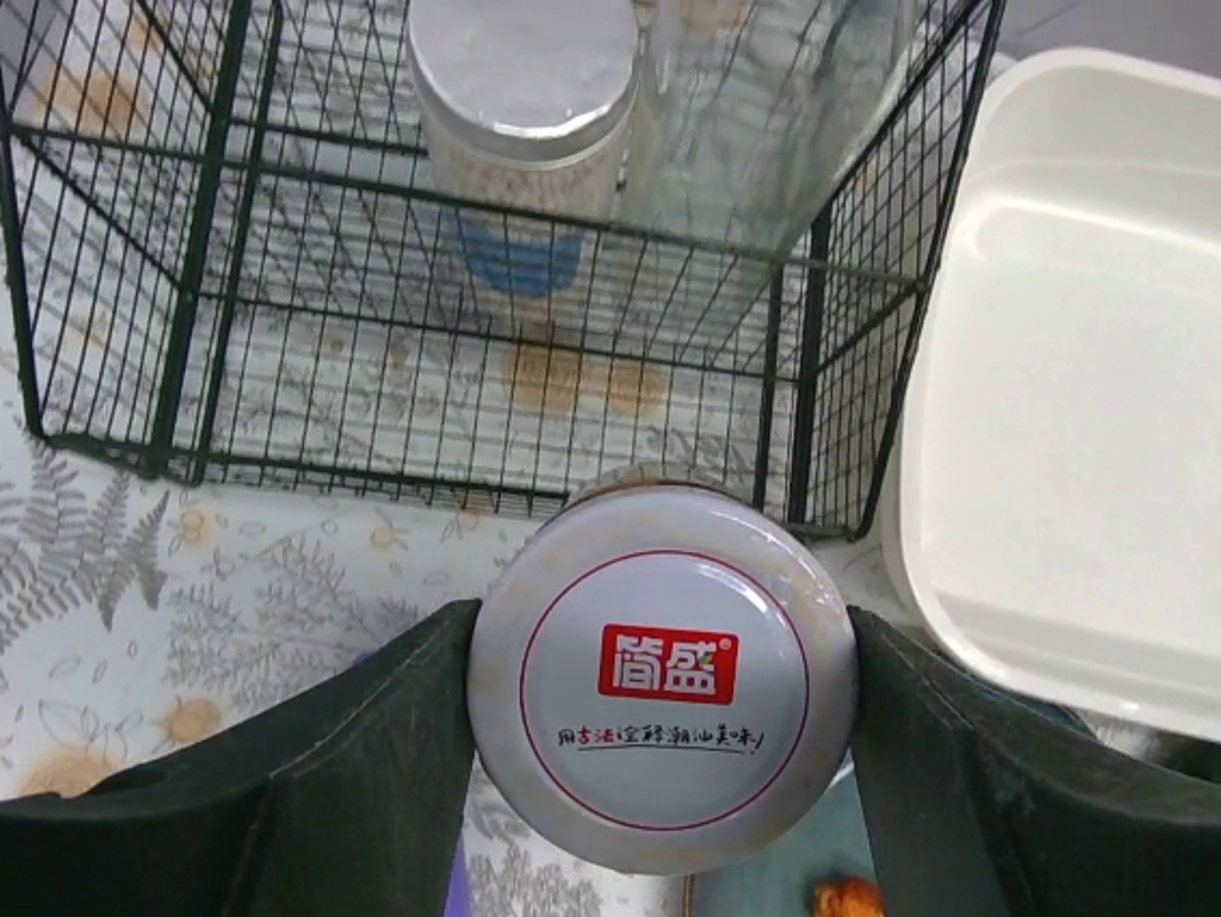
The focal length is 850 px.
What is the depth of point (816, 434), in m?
0.365
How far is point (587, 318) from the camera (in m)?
0.335
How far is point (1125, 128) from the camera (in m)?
0.383
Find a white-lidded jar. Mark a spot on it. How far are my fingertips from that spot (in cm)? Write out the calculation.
Where the fingertips would meet: pixel (665, 628), depth ≈ 14.9 cm
White-lidded jar: pixel (663, 691), depth ≈ 12.6 cm
Forward = object depth - fingertip depth = 12.6 - 14.9 = -2.3 cm
Right of the fingertips ≈ 0.0 cm
Down from the fingertips ≈ 0.7 cm
Distance = √(forward² + right² + down²) = √((-2.3)² + 0.0² + 0.7²) = 2.4 cm
